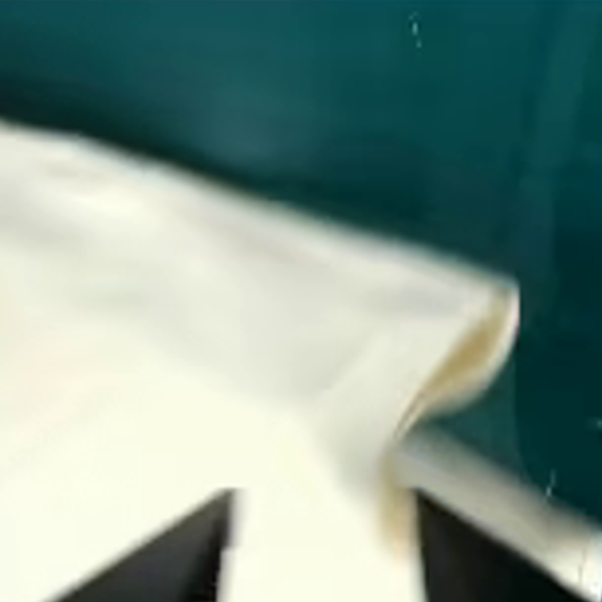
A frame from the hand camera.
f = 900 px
Distance of the spot at pixel x=21, y=45 from the lens in millimetres? Tell me briefly.

About 366 mm.

Which one is more in the foreground, the spot at pixel x=493, y=548 or the spot at pixel x=289, y=131? Tell me briefly.

The spot at pixel x=493, y=548, it seems.

depth of the spot at pixel x=175, y=41
[millimetres] Tell me briefly.

Approximately 350 mm.

Am I right that the spot at pixel x=179, y=537 is closer to the camera than the spot at pixel x=72, y=419, or not? Answer yes or no.

Yes

What is the distance between the camera and the spot at pixel x=84, y=72 in millimetres? Tell me briefly.

Estimated at 361 mm.

